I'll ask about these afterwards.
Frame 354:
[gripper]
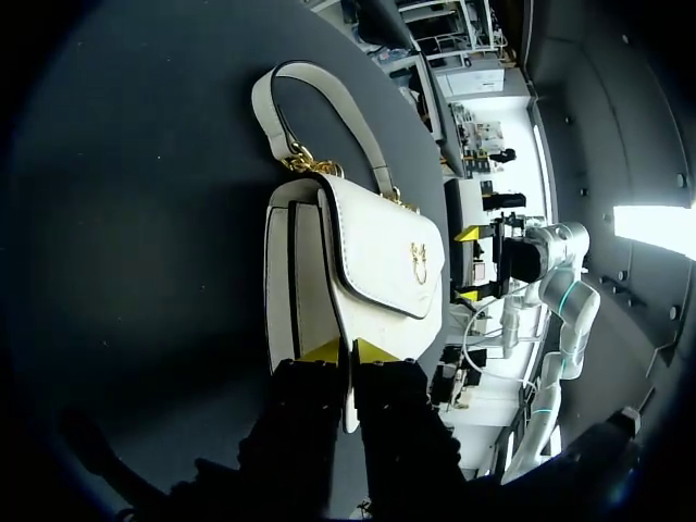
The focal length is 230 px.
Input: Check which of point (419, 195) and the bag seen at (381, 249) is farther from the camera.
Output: point (419, 195)
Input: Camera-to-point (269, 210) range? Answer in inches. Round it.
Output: roughly 5in
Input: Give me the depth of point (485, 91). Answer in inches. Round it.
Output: roughly 119in
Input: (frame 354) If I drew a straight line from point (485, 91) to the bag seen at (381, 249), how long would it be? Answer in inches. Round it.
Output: roughly 203in
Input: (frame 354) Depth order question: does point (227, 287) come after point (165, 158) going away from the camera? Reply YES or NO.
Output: YES
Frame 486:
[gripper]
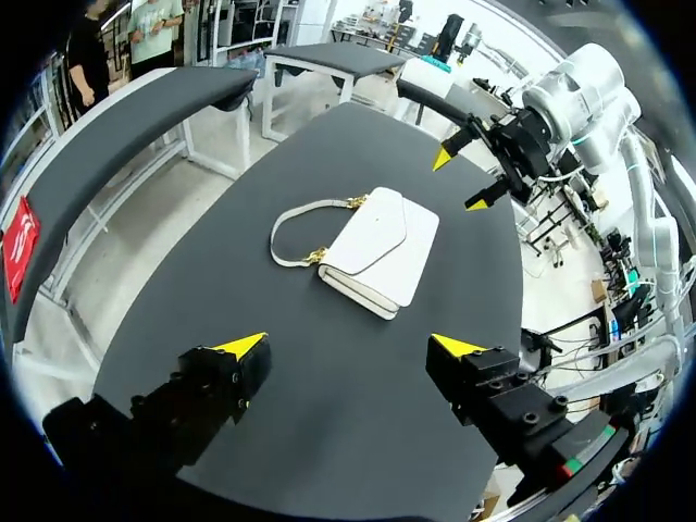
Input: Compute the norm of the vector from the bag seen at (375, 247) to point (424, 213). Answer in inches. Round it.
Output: roughly 5in
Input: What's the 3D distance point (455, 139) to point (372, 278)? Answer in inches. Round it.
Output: roughly 9in
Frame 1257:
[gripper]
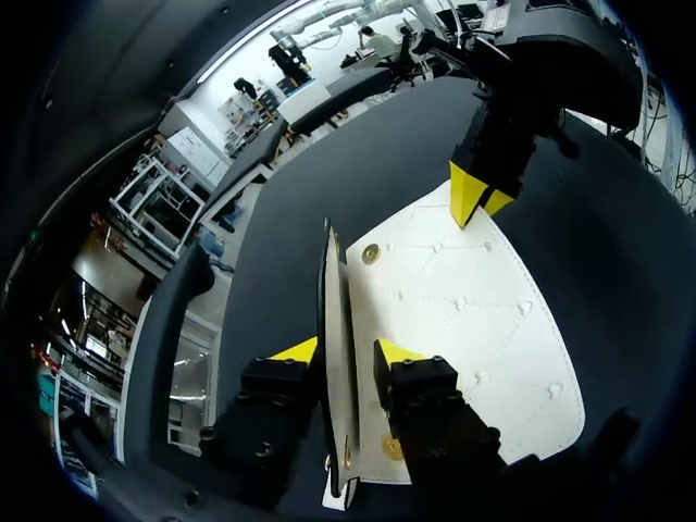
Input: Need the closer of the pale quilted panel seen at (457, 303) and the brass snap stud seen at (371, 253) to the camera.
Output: the pale quilted panel
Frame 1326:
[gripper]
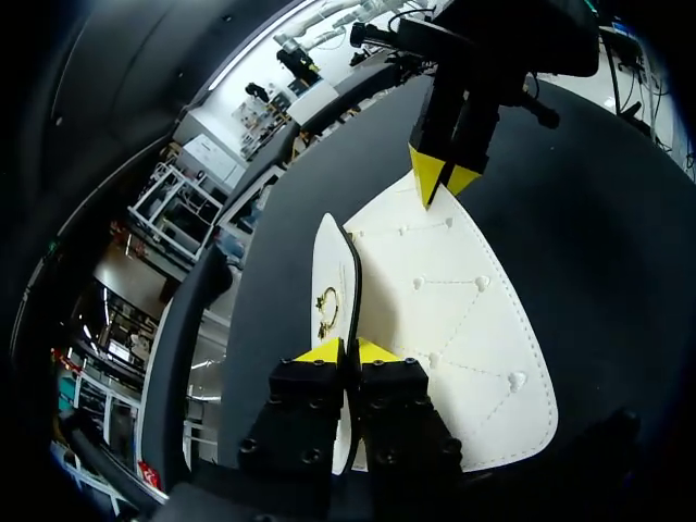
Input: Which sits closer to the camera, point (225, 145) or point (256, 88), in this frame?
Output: point (256, 88)
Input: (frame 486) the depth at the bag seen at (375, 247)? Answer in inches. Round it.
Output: roughly 13in
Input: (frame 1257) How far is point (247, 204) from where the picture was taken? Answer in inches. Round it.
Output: roughly 137in
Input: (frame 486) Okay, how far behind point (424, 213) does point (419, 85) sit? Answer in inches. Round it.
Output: roughly 29in
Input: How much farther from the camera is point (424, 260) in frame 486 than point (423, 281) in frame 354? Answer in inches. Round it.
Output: 6in
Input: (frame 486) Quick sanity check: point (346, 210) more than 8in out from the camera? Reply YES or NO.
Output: YES
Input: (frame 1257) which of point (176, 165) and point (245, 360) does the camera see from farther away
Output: point (176, 165)
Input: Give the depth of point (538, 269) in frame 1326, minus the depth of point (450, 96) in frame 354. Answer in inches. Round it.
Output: -131in
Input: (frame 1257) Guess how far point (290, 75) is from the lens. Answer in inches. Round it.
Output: roughly 125in
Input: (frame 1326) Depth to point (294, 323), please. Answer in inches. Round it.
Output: roughly 11in
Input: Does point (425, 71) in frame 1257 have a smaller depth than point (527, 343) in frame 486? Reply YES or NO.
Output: NO
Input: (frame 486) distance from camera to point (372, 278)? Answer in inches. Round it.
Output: roughly 12in
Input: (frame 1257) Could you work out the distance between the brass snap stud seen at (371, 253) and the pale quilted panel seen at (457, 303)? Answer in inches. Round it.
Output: roughly 4in
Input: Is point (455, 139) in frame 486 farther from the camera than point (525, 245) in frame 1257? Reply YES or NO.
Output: YES
